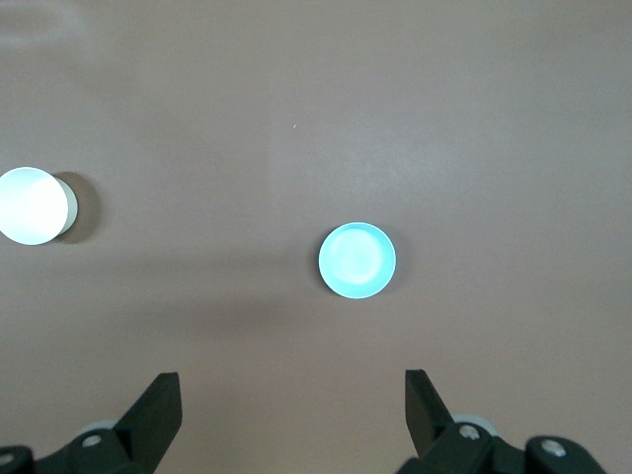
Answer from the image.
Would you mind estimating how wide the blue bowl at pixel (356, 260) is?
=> 12.5 cm
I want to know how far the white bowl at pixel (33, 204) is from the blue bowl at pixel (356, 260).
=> 53.2 cm
